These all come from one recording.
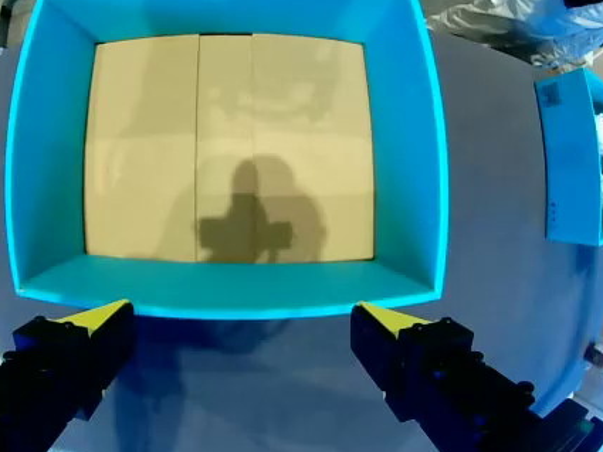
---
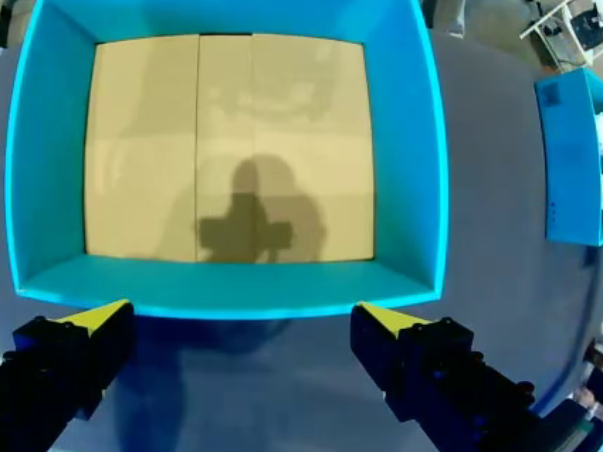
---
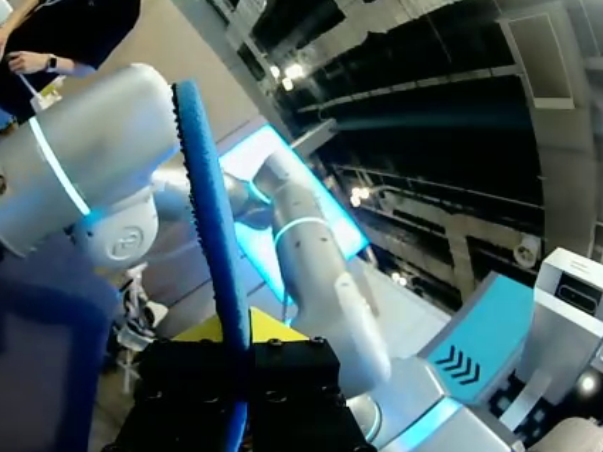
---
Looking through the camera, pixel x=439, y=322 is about 2.705 m away.
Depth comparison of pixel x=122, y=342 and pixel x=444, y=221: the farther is pixel x=444, y=221.
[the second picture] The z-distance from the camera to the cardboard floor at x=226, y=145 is 0.321 m.
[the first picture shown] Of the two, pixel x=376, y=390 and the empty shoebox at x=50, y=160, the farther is pixel x=376, y=390.
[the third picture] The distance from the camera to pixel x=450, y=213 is 5.390 m.
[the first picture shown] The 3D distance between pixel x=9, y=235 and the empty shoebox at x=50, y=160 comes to 0.095 m.
